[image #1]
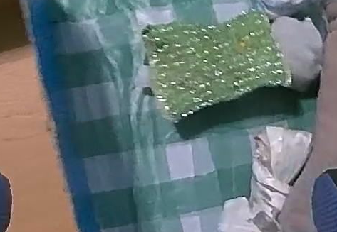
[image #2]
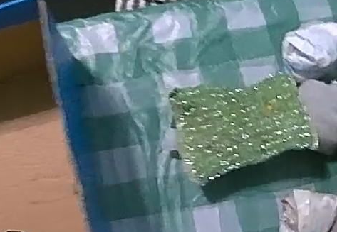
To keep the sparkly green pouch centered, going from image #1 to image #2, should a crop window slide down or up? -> down
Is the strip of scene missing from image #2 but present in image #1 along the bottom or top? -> bottom
